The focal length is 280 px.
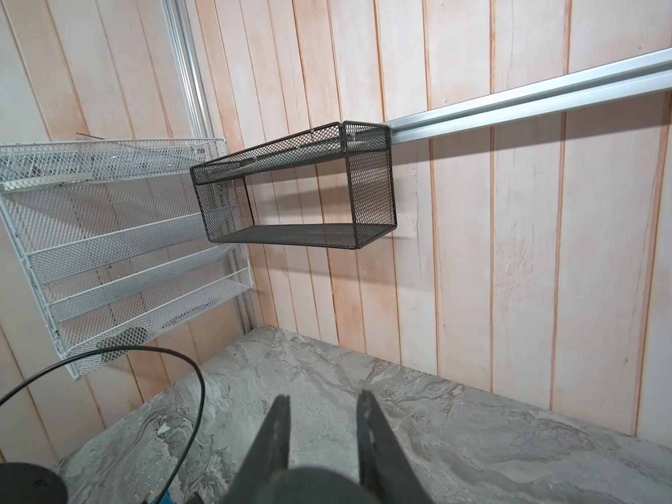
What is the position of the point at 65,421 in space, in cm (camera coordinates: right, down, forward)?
(-47.5, 27.7, 47.9)

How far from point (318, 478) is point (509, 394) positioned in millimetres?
474

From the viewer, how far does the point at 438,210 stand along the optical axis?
0.420m

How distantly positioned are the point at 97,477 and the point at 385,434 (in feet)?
1.801

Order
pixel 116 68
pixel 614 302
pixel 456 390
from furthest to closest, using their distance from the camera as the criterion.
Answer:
pixel 116 68
pixel 456 390
pixel 614 302

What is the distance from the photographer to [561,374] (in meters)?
0.384

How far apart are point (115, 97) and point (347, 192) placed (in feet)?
1.549

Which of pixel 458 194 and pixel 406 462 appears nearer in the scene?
pixel 406 462

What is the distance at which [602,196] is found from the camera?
0.317 m

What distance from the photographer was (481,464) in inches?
13.55

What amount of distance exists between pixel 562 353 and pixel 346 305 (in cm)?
33.8

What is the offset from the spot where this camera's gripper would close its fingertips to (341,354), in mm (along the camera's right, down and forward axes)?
(12, 146, 486)

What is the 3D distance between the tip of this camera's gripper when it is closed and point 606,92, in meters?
0.350

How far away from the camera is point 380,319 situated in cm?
53.3

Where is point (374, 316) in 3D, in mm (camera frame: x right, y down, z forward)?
(71, 113, 541)

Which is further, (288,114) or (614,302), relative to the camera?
(288,114)

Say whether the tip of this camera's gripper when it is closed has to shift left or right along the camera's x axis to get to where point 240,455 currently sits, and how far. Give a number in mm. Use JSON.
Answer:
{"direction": "left", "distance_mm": 134}

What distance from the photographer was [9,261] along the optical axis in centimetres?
41.9

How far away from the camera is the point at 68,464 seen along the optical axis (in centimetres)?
42.5

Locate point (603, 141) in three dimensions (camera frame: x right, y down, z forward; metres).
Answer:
(0.281, -0.108, 0.305)

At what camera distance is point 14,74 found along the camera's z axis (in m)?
0.413

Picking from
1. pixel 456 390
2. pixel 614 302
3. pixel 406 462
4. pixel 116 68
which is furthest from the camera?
pixel 116 68

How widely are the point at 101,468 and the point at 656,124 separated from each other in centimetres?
79.2

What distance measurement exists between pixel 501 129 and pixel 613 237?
16.5 cm

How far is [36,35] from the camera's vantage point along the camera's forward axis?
16.89 inches

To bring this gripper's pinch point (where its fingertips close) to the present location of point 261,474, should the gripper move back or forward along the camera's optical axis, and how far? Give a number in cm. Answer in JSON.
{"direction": "back", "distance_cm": 3.4}

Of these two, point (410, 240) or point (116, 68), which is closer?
point (410, 240)
